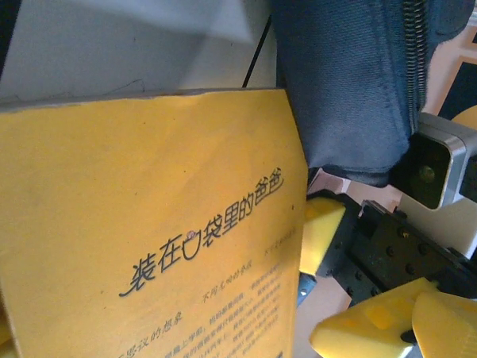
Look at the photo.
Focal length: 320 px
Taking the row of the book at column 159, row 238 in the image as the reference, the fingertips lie below it.
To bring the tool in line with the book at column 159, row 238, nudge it left.
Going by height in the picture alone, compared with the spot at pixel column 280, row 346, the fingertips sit higher.
